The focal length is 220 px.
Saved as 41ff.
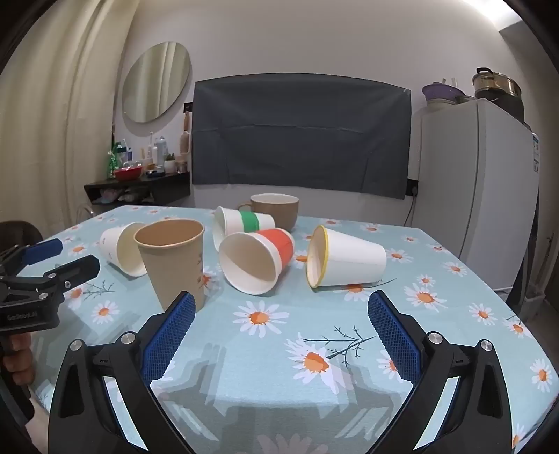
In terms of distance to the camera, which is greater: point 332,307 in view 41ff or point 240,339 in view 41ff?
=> point 332,307 in view 41ff
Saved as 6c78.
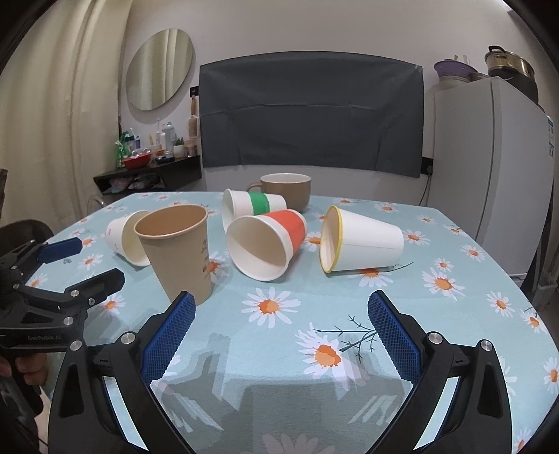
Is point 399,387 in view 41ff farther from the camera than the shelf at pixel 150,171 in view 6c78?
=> No.
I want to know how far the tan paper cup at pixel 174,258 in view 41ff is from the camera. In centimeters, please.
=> 16.2
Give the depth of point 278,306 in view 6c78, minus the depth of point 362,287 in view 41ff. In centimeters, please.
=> -6.5
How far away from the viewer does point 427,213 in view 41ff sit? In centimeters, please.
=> 83.8
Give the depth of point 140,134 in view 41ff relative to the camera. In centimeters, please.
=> 104.2
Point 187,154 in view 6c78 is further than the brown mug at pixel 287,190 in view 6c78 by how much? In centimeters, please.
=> 68.6
